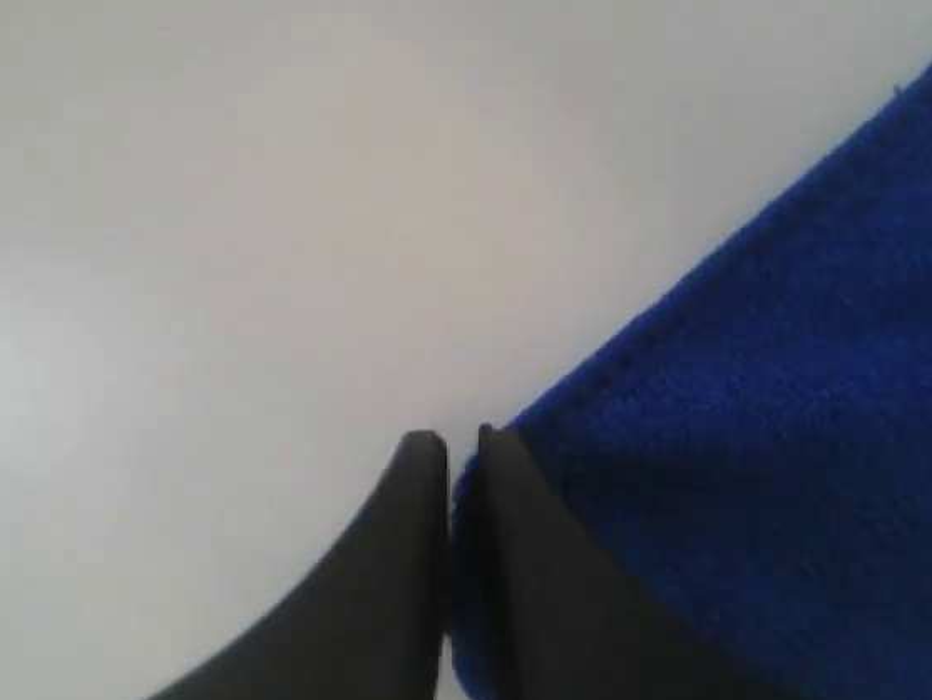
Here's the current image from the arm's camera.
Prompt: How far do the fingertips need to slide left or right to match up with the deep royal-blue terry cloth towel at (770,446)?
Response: right by 4.5 centimetres

